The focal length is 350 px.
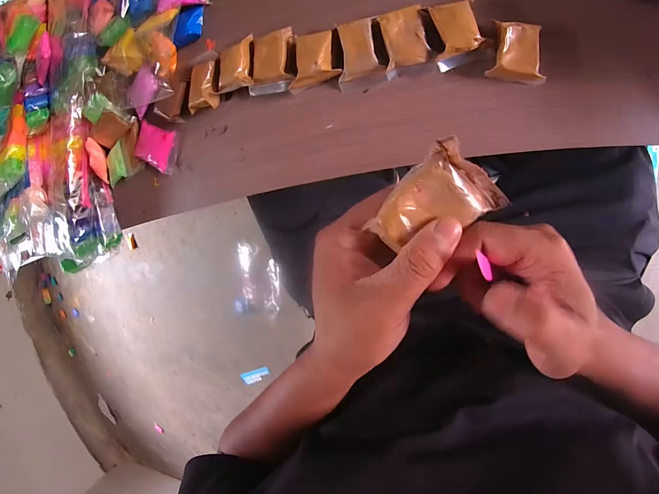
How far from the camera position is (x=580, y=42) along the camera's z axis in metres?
0.22

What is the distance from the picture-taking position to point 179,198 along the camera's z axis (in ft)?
1.38

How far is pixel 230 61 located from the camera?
1.043 ft

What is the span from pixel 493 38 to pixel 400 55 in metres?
0.09

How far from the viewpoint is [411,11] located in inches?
9.95

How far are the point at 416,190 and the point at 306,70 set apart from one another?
188 millimetres

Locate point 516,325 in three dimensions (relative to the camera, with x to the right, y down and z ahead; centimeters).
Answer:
(8.9, 3.7, 14.7)

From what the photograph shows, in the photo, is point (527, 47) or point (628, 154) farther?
point (628, 154)

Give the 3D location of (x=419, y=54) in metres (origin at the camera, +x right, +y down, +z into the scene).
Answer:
(0.073, -0.168, 0.262)

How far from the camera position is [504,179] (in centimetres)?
39.4

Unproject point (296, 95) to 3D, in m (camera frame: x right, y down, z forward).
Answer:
(-0.036, -0.152, 0.328)

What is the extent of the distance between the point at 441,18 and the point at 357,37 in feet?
0.25

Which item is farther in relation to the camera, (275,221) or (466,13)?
(275,221)

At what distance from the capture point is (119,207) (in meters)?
0.47

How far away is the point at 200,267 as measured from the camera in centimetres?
130.4

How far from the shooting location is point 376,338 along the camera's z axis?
0.19 m

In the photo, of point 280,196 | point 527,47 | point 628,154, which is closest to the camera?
point 527,47

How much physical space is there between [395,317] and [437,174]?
0.08 m

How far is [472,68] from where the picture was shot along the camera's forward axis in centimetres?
26.2

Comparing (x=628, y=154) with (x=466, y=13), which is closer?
(x=466, y=13)

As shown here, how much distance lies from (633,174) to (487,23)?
0.805ft

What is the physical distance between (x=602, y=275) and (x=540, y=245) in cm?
25.2

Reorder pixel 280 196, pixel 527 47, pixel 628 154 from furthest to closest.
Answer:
pixel 280 196, pixel 628 154, pixel 527 47
